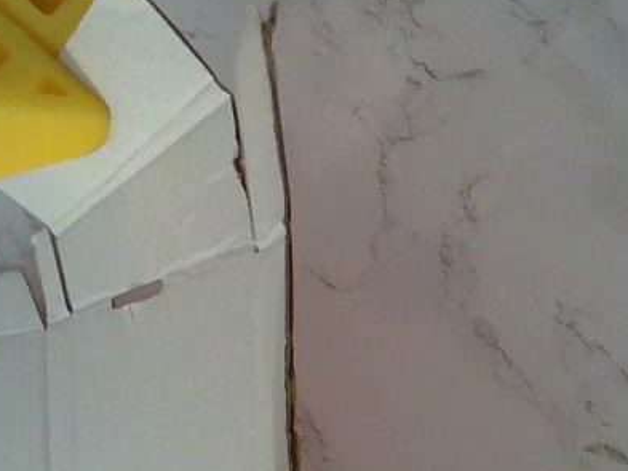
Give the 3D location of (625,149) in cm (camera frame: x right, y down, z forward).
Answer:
(11.2, -3.1, 23.5)

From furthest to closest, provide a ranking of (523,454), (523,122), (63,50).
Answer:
(523,122) > (523,454) > (63,50)

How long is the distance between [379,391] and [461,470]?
0.134 ft

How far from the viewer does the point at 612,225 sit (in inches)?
9.09

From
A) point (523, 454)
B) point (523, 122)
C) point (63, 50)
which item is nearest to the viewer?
point (63, 50)

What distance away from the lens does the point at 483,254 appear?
240mm

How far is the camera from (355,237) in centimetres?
25.3

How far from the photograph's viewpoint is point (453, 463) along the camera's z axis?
0.228 m

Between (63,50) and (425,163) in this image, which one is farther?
(425,163)

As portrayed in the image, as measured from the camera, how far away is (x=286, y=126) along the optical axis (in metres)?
0.268

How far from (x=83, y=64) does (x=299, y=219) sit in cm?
13.8

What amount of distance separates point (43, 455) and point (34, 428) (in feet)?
0.040

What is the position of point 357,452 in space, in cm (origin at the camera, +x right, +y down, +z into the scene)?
(1.7, 8.4, 23.7)

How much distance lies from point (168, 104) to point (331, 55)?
148mm

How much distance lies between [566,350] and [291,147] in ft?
0.435

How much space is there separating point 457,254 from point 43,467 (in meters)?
0.179

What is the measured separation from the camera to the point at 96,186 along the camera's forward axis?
169 millimetres

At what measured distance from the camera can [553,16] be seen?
250 mm

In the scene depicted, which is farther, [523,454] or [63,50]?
[523,454]

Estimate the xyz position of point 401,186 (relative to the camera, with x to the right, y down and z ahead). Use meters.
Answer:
(0.034, -0.019, 0.252)

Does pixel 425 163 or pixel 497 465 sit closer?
pixel 497 465

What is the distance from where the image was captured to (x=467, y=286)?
0.239m

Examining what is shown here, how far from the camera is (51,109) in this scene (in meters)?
0.129
